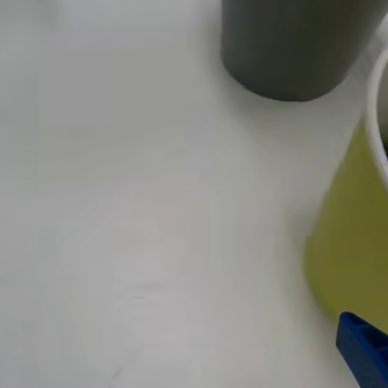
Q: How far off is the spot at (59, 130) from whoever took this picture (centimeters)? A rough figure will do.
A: 49 cm
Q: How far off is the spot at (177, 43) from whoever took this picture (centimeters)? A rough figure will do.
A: 57 cm
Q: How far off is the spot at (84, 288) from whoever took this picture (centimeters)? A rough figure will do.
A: 42 cm
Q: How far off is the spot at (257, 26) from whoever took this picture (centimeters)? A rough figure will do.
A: 45 cm
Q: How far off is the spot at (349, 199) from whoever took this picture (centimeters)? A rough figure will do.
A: 30 cm
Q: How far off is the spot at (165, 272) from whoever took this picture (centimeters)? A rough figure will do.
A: 43 cm
